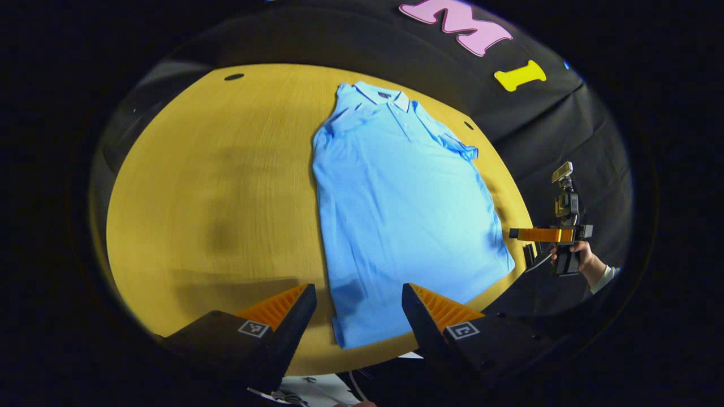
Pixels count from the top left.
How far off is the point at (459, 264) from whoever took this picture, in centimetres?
24.3 cm.
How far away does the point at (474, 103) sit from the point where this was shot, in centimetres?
58.2 cm.
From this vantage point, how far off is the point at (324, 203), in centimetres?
20.1 cm.
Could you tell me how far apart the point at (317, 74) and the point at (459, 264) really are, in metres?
0.585 m.
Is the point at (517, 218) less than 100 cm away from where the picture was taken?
Yes.
